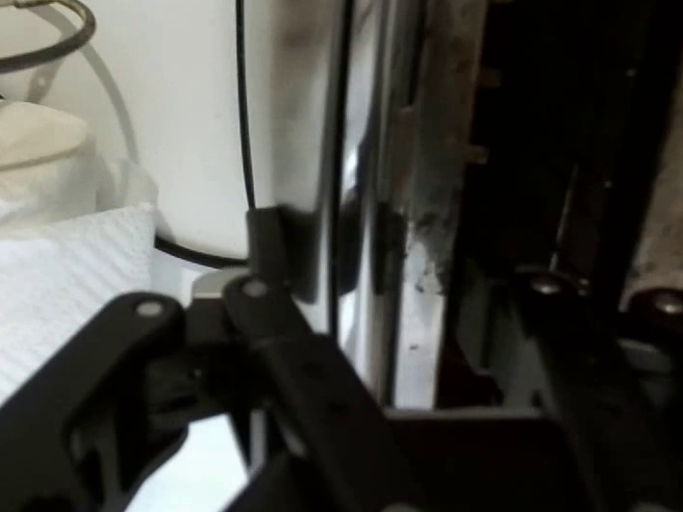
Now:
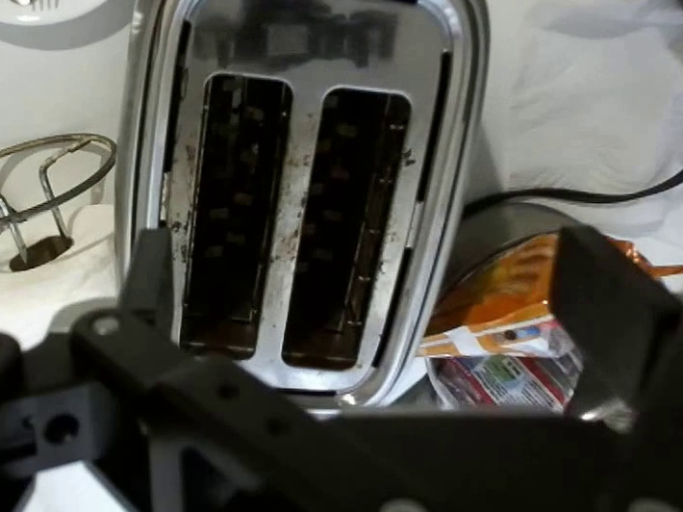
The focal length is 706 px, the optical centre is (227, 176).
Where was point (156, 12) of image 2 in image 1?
out of view
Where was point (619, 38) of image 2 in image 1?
out of view
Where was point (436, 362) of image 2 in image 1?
hidden
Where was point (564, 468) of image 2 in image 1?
on the gripper
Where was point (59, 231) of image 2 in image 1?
out of view
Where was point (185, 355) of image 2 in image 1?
on the gripper
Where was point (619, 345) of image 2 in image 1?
on the gripper
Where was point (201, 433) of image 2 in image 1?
on the gripper
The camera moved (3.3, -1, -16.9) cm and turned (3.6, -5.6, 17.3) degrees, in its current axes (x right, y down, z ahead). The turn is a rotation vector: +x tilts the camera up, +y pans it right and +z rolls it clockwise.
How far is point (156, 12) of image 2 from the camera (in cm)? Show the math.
In image 1: out of view, so can't triangulate
Depth ≈ 27.3 cm
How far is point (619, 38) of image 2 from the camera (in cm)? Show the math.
In image 1: out of view, so can't triangulate
Depth ≈ 44.6 cm
